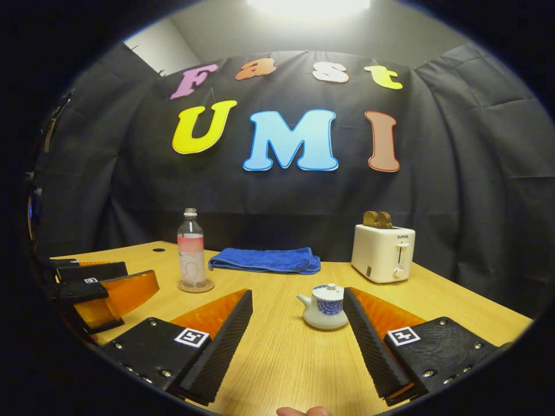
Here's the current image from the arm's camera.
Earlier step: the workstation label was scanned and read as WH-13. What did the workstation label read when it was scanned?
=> The workstation label read WH-13.
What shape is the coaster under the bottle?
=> The coaster is round and flat.
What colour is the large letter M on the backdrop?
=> Light blue
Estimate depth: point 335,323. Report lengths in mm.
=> 217 millimeters.
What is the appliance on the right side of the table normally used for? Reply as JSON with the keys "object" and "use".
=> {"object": "toaster", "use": "toasting slices of bread"}
